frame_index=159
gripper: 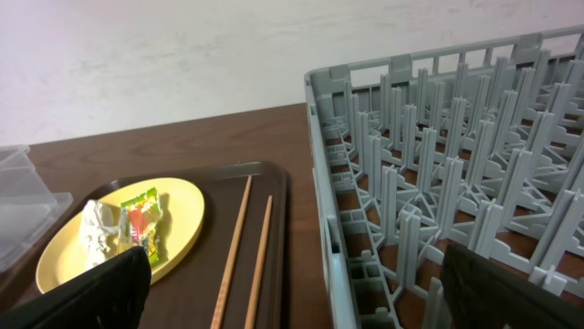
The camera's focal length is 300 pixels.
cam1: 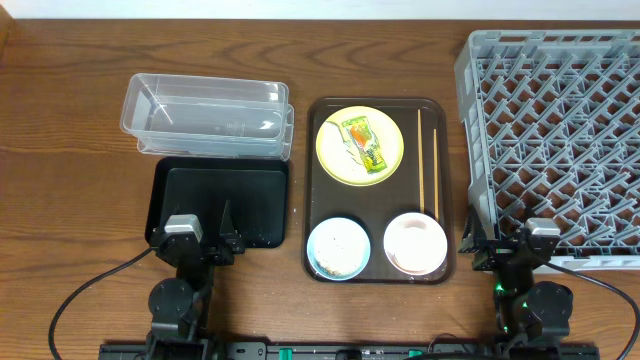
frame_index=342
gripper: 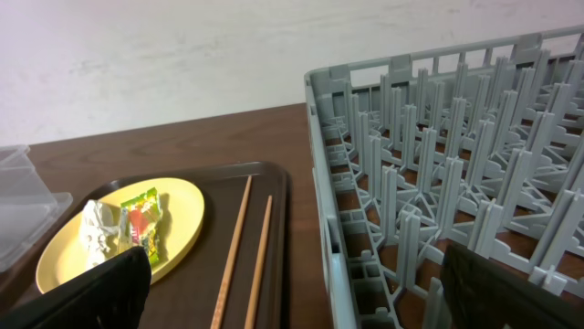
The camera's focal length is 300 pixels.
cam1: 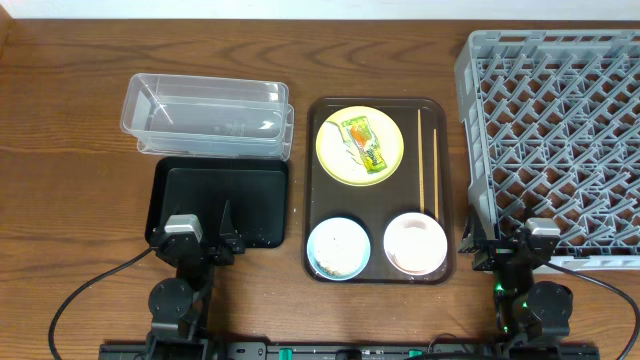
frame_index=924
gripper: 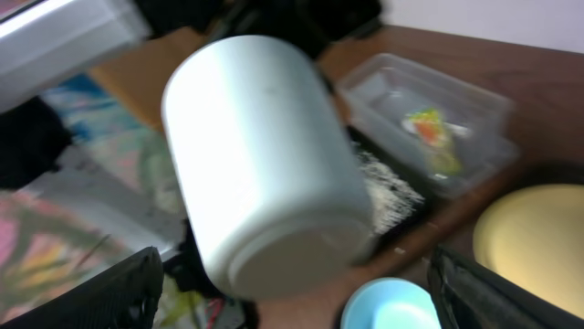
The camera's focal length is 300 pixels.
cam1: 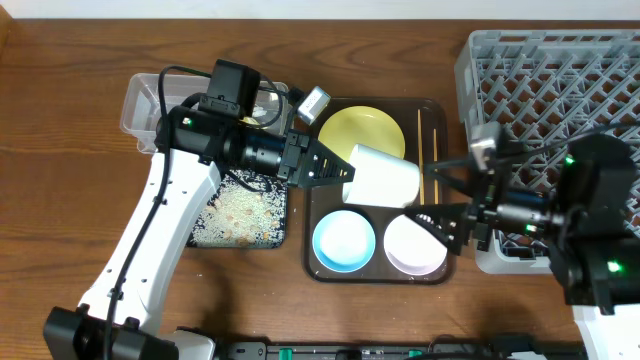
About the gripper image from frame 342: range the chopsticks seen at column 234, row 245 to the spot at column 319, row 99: 26 centimeters
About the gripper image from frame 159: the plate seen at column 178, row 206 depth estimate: 38 centimeters
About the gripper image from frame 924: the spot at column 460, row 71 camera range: 64 centimeters
